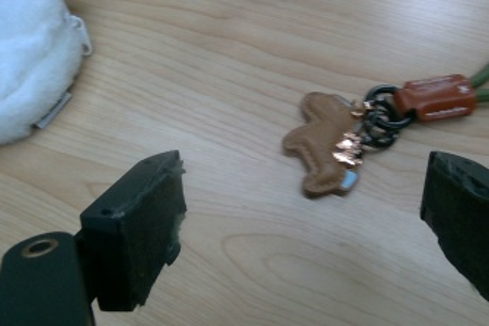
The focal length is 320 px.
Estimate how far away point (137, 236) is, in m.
0.068
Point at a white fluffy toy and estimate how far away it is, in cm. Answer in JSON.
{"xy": [29, 45], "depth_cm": 16.6}
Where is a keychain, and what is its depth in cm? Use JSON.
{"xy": [350, 127], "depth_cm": 16.4}
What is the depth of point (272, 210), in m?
0.153
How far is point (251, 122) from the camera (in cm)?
17.3
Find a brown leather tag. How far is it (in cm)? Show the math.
Position in the image: (441, 98)
Endpoints: (396, 104), (473, 92)
Size in pixels = √((473 − 396)² + (104 − 92)²) = 78 px
Real size ≈ 4.0 cm
Depth = focal length × real size / size in pixels = 320 × 4.0 / 78 = 16.4 cm
